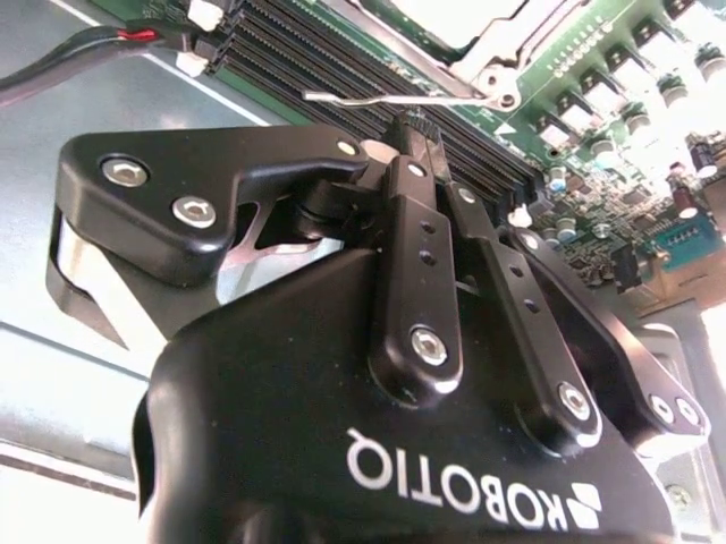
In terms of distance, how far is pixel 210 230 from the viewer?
0.07 meters

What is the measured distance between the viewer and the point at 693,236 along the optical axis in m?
0.20

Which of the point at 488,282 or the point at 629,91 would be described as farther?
the point at 629,91

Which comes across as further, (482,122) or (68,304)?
(482,122)

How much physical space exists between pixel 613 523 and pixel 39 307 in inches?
5.32

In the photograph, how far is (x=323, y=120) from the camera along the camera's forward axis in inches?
7.46

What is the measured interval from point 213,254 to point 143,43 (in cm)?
11.7

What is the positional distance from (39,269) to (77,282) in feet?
0.19

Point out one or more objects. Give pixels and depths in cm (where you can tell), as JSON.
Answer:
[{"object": "thin silvery wire locking lever", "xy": [353, 100]}, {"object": "silvery cpu cover", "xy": [517, 47], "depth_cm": 14.7}]

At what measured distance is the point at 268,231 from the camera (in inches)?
4.04

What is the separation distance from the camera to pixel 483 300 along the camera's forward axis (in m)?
0.09

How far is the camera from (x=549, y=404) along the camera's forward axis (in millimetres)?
64

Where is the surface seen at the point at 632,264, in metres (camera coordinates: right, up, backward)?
(0.126, 0.003, -0.208)

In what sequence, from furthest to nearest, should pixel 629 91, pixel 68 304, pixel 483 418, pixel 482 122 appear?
1. pixel 482 122
2. pixel 629 91
3. pixel 68 304
4. pixel 483 418

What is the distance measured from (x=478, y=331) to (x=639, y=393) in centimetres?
3.2

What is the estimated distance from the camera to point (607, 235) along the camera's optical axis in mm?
209

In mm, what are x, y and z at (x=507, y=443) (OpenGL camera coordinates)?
(20, -24, -62)

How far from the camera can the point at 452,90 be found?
0.553 ft
